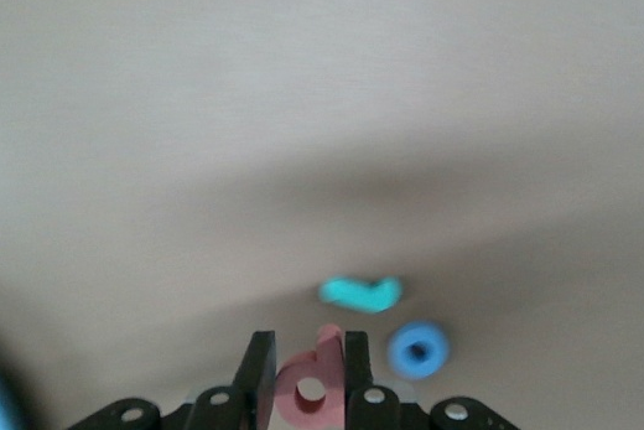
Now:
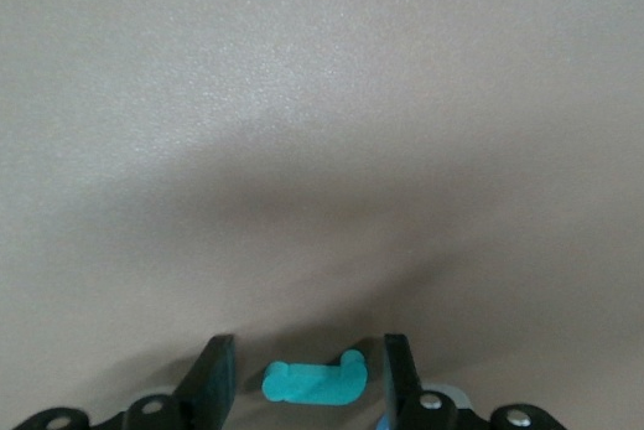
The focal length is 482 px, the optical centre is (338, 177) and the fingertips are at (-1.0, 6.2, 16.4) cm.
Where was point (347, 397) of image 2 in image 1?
[381, 306]
